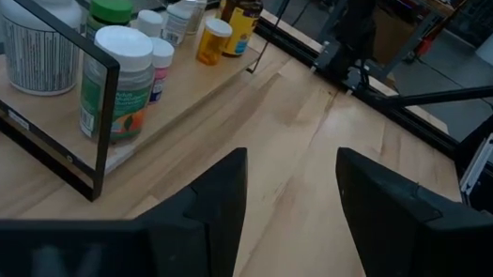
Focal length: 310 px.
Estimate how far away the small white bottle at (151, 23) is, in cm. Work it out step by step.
True size ≈ 3.4 cm
Endpoints: (137, 23), (162, 23)
Size in pixels = 162 - 137 = 25 px
Distance = focal length · true size / size in pixels = 310 · 3.4 / 25 = 42.2 cm
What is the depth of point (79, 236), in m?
0.035
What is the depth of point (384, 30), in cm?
271.4
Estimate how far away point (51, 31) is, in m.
0.290
